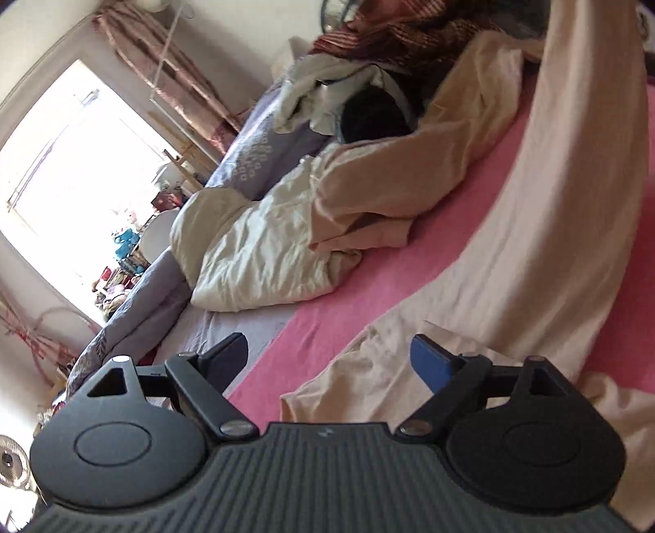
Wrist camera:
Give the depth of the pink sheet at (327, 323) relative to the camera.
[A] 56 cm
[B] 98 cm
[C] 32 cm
C

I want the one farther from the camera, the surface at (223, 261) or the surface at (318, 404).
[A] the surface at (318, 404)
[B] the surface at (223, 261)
B

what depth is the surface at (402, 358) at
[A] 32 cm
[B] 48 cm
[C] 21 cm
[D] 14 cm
C

